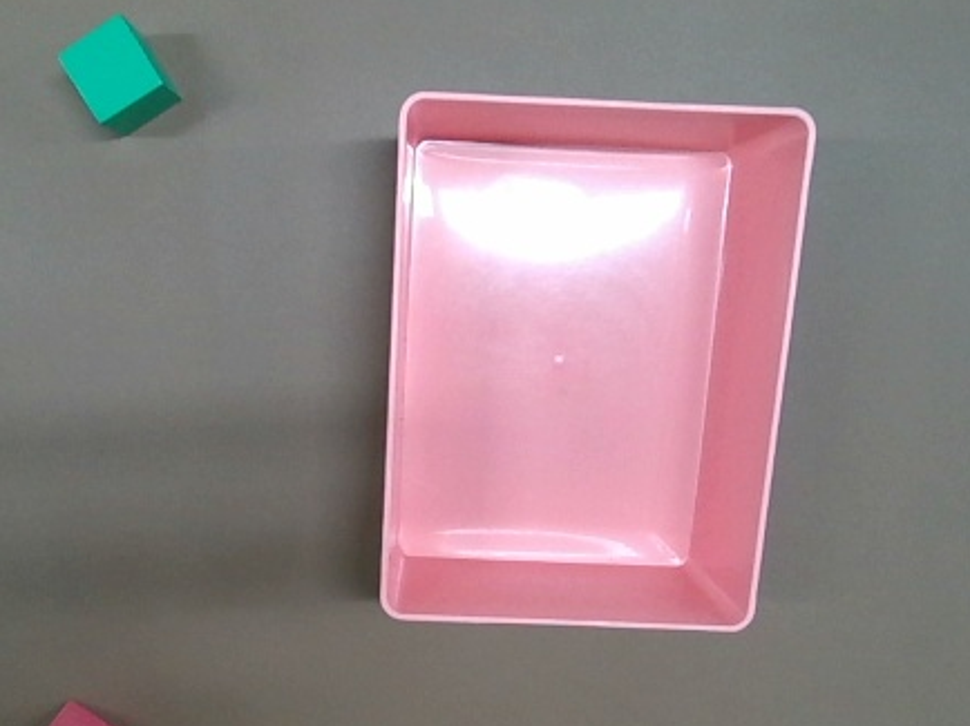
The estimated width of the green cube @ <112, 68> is 5.2 centimetres.
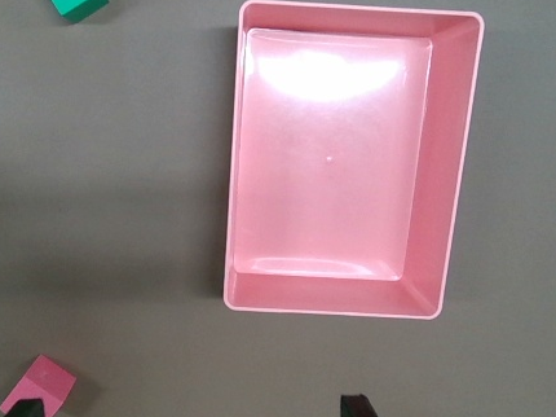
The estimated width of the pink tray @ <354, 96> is 25.2 centimetres.
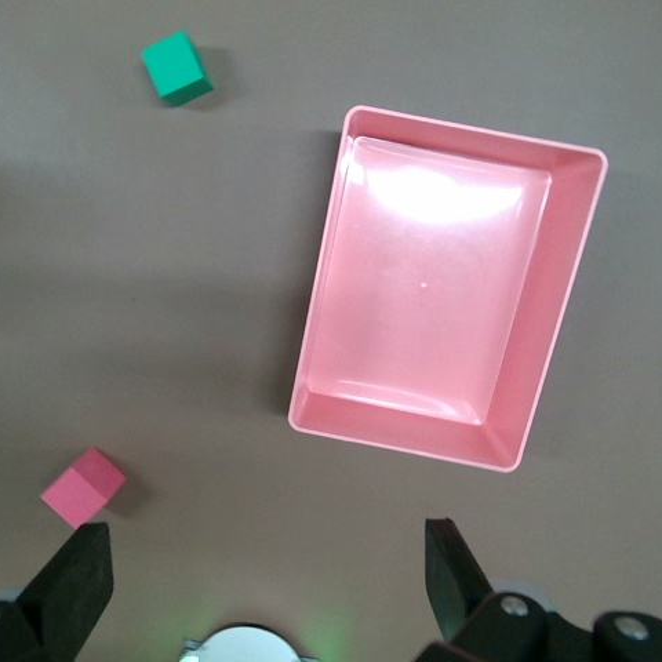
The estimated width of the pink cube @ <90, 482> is 8.1 centimetres.
